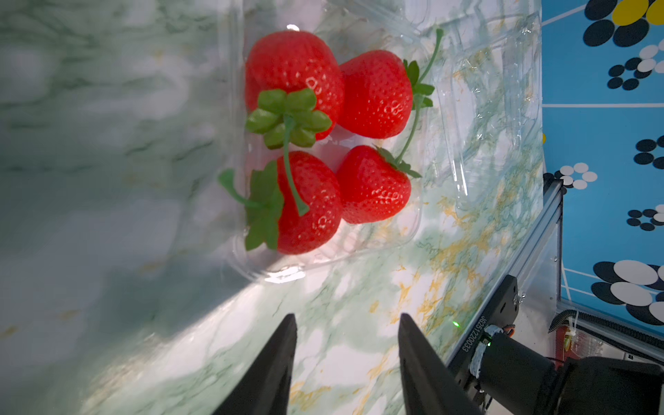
What is the depth value of point (211, 193)? approx. 0.099 m
What depth does the camera see point (273, 129) at? approx. 0.081 m
From this vantage point, how far off is point (106, 91)? approx. 0.076 m
Estimate the true distance between point (89, 247) and point (88, 168). approx. 0.025 m
Depth estimate for point (313, 83), please. approx. 0.081 m
Is distance camera to point (89, 247) smaller than 0.043 m? Reply YES or NO. NO
Taking 0.055 m as the threshold, is point (101, 59) beyond it from the camera? Reply YES or NO. YES
Let me know the depth of point (88, 168). approx. 0.076 m
